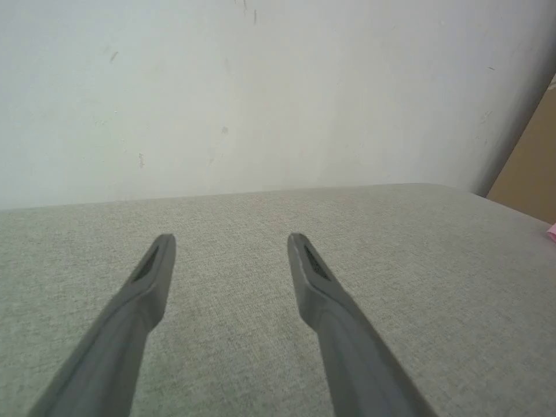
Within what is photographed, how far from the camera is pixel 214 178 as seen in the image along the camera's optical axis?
0.462 m

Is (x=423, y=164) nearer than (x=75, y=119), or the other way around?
(x=75, y=119)

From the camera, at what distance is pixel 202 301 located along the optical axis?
6.15 inches

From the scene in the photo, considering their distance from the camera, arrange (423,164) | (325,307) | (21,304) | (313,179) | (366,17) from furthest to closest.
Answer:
(423,164) → (313,179) → (366,17) → (21,304) → (325,307)

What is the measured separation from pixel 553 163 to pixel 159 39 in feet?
3.270

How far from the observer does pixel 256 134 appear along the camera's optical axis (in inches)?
18.33

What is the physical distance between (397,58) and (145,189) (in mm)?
506

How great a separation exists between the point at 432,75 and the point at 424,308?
590 mm

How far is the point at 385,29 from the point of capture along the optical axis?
1.645 feet

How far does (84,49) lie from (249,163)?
0.277 metres

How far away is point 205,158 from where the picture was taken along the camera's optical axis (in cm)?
43.7

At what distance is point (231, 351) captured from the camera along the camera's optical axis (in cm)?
13.1

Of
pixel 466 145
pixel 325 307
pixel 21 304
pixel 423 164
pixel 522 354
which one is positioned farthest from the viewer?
pixel 466 145

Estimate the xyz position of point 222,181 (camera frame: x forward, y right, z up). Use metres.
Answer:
(0.473, -0.093, 0.044)

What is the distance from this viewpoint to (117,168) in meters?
0.373

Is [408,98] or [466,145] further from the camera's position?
[466,145]

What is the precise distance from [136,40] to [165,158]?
0.510 feet

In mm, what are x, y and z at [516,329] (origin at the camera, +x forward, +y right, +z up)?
(193, 148, -75)

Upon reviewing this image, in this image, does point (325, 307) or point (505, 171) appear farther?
point (505, 171)

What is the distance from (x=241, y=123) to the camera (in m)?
0.441

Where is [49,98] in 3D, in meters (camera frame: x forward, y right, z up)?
(0.293, -0.262, 0.127)

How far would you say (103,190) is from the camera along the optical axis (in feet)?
1.232

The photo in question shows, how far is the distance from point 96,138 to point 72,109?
4.3 centimetres
